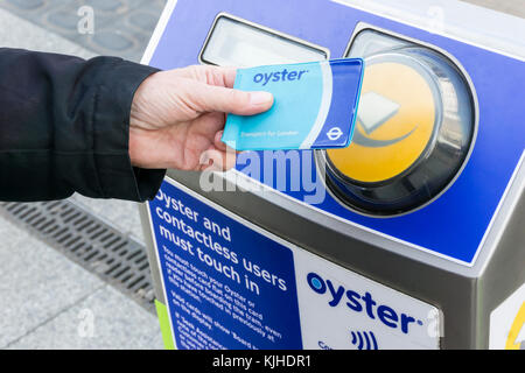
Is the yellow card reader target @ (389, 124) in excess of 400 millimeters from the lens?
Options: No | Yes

Yes

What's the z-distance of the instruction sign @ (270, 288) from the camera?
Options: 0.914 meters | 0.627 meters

0.914 meters

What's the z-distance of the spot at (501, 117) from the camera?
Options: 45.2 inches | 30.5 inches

30.5 inches

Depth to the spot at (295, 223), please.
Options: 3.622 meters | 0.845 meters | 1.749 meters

0.845 meters

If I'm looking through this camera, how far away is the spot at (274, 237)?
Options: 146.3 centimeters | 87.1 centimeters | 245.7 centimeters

87.1 centimeters

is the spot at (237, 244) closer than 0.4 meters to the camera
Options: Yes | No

No

